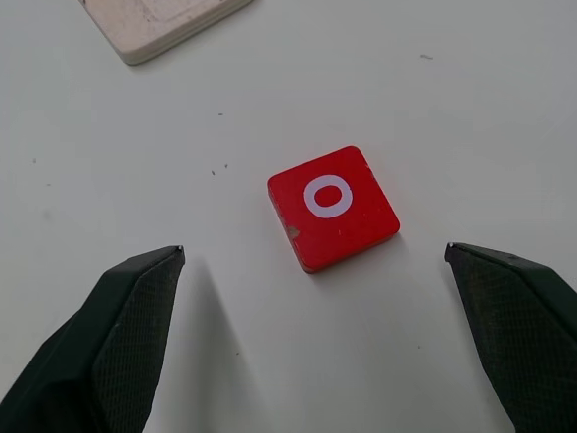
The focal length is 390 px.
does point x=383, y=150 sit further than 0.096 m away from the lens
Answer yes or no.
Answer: Yes
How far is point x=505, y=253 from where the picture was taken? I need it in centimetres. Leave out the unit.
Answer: 8.9
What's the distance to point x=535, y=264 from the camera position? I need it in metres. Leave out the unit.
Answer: 0.079
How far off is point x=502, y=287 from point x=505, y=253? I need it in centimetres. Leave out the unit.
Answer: 1.2
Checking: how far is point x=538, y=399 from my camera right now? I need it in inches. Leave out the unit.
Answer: 2.7
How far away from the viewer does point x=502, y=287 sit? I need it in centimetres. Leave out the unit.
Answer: 8.0
